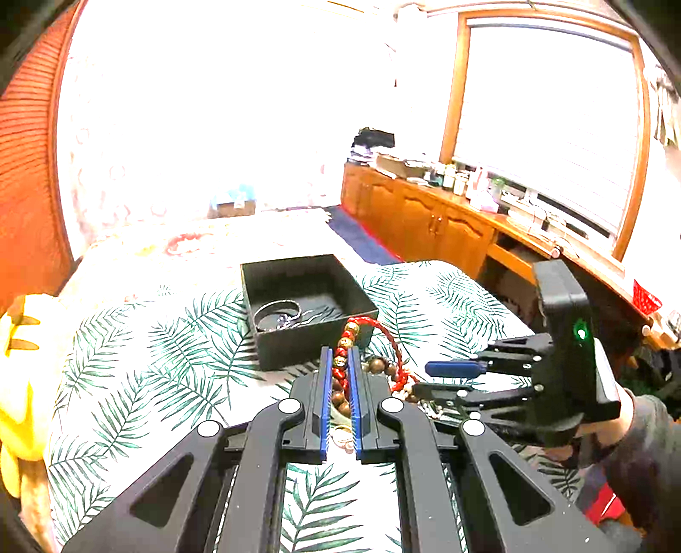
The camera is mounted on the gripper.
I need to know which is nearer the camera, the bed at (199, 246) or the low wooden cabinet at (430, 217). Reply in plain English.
I'd say the bed.
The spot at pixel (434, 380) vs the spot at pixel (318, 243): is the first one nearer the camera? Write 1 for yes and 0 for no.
1
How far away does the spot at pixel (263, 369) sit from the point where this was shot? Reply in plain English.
Approximately 9.8 inches.
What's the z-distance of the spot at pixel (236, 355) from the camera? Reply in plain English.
It's roughly 10.4 inches from the lens.
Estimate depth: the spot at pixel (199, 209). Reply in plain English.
70.5 inches from the camera.
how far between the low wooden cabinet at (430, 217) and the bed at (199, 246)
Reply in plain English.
Roughly 51.5 inches.
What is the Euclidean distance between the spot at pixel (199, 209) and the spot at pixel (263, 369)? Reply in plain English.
Best guess: 78.3 inches.
